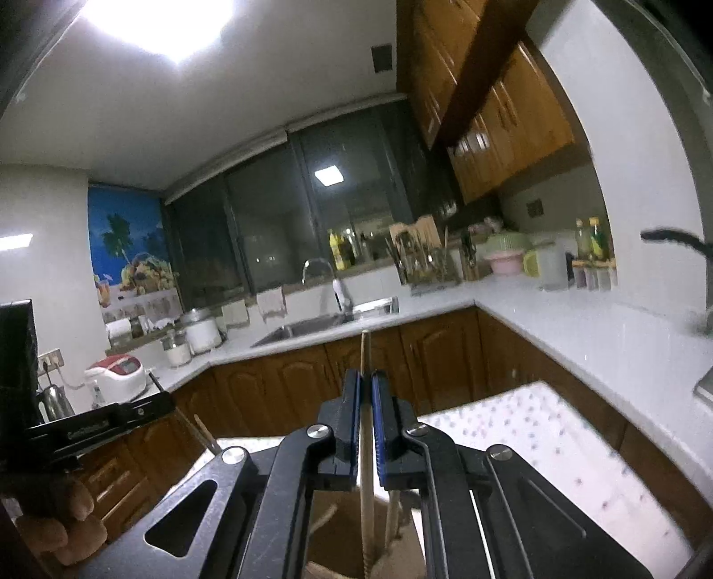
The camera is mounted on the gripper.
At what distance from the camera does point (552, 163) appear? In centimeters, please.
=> 72.5 cm
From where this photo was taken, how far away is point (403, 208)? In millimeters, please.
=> 1783 mm
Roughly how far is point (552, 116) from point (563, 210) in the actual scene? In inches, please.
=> 24.9 in
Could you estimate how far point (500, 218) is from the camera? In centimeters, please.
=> 163.2 cm
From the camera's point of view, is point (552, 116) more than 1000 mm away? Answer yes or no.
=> no
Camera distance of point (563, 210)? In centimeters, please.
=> 98.4 cm
